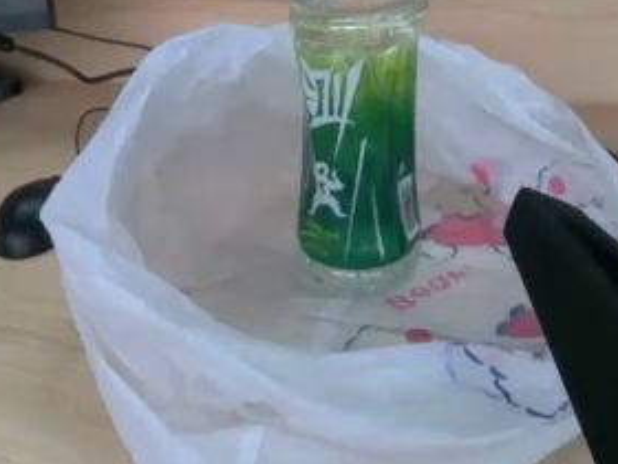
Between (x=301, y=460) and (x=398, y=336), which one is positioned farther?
(x=398, y=336)

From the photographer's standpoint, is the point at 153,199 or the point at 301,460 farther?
the point at 153,199

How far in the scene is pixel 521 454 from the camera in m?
0.301

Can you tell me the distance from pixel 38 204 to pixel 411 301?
10.27 inches

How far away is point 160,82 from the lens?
0.368 meters

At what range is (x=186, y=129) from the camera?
395 mm

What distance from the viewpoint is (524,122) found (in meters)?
0.453

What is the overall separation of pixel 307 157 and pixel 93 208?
4.87 inches

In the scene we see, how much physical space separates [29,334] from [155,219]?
0.384 feet

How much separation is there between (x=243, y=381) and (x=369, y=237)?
13.3 cm

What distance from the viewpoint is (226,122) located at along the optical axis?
42.4cm

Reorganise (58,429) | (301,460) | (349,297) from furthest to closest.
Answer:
(349,297), (58,429), (301,460)

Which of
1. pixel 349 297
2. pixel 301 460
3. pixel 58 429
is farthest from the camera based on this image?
pixel 349 297

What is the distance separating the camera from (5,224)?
0.476 metres

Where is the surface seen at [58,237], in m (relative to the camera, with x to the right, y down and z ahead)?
(-0.114, 0.002, 0.312)

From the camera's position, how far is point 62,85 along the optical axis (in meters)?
0.748

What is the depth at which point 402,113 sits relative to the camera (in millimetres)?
367

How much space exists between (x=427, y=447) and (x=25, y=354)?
0.765ft

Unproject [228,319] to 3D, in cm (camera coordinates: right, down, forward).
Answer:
(-4.7, 4.9, 40.0)

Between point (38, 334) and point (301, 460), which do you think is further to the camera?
point (38, 334)

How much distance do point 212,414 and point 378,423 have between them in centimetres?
6.9

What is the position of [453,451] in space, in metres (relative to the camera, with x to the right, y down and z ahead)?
(0.056, 0.089, 0.302)

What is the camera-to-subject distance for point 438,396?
325 millimetres
